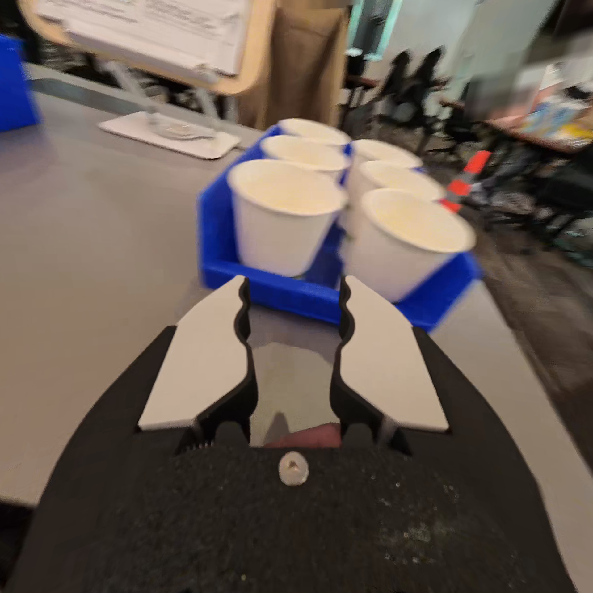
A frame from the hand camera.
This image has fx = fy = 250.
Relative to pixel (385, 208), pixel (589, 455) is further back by 728 mm.
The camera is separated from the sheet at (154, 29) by 354 mm.
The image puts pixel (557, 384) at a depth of 1265 mm.
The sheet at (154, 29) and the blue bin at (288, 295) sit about 450 mm from each other.
